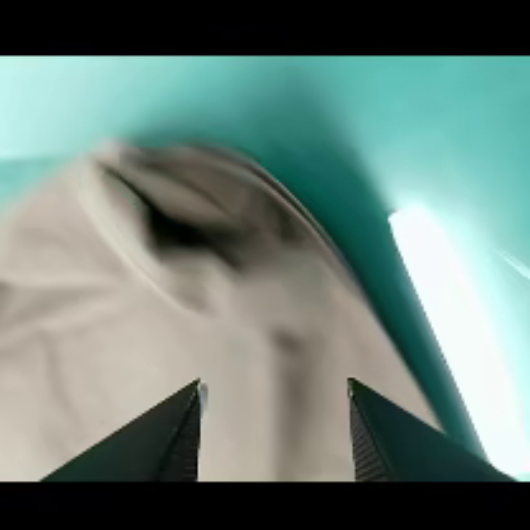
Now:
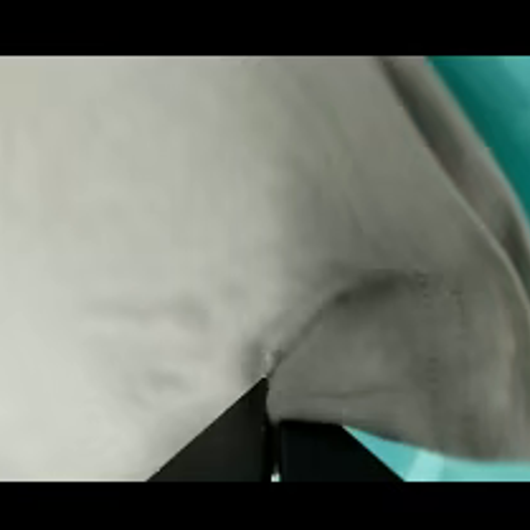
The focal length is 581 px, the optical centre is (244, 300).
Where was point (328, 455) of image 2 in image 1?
on the gripper
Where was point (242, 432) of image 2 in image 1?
on the gripper
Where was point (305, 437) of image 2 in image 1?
on the gripper
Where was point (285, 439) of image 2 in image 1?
on the gripper
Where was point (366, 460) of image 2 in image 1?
on the gripper
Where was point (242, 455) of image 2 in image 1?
on the gripper
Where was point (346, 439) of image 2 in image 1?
on the gripper
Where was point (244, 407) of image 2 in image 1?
on the gripper
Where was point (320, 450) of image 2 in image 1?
on the gripper
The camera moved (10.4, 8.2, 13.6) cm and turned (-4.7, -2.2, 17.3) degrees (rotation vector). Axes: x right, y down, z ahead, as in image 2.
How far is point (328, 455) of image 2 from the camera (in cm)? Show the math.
In image 1: it moves with the camera, so can't triangulate
Estimated depth: about 13.7 cm
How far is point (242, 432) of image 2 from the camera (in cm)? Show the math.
In image 1: it moves with the camera, so can't triangulate
Estimated depth: about 15.1 cm
